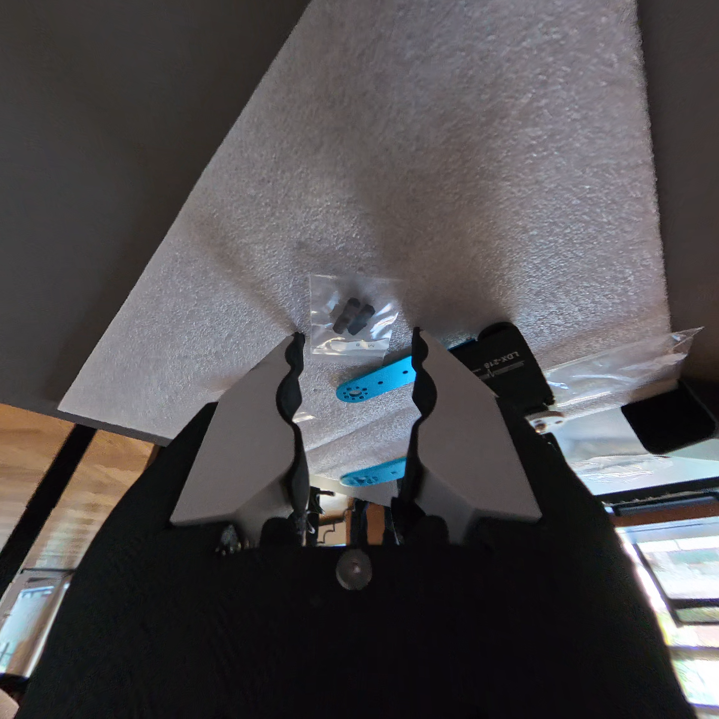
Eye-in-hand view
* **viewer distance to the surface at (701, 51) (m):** 0.078
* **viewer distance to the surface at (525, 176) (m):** 0.098
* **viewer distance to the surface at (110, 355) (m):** 0.160
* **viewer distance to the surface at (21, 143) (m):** 0.087
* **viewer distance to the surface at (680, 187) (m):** 0.105
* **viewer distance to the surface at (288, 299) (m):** 0.135
